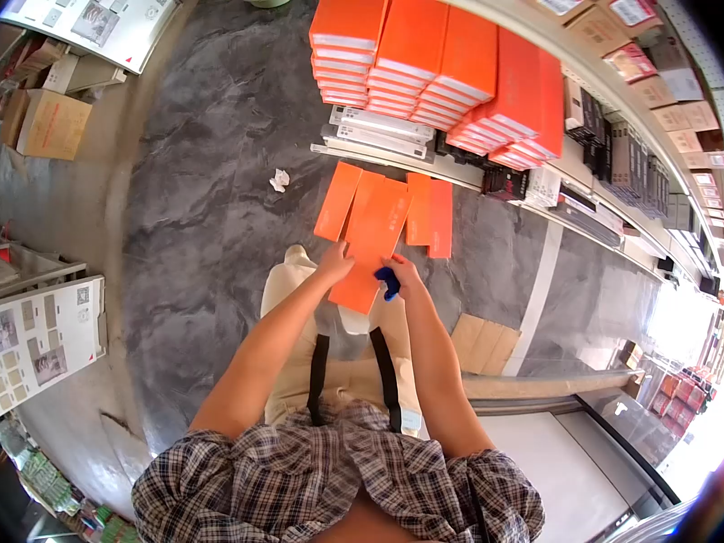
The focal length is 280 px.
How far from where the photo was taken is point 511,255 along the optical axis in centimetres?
129.0

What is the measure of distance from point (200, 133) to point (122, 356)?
1.483 m

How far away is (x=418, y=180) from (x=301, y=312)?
87.0 cm

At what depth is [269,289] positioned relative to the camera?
2.273 feet

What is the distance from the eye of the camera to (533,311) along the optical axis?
4.498 feet

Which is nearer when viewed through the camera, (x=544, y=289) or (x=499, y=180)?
(x=499, y=180)

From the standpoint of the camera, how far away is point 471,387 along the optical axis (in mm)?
1412

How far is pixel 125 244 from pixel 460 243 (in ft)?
5.669

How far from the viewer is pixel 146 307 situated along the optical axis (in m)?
1.176

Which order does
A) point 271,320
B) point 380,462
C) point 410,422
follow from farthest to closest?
point 410,422 > point 271,320 > point 380,462

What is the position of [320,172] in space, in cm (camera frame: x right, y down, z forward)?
(-17.9, -43.2, 114.3)

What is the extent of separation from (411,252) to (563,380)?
1.503 m

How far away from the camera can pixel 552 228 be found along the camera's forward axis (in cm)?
128.7

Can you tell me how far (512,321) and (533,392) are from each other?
538 mm

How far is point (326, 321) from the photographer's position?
126.5 cm

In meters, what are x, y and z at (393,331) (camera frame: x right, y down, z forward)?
(0.079, 0.150, 0.675)

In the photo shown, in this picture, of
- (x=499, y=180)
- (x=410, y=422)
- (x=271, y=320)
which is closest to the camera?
(x=271, y=320)

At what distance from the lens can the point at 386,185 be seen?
3.651 feet

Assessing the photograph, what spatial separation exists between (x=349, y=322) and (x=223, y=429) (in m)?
0.940

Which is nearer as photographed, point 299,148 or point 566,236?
point 299,148

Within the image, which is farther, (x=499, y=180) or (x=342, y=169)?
(x=342, y=169)

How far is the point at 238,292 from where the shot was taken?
1217 mm

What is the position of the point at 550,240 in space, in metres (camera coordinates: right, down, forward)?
(1.071, -0.161, 1.299)
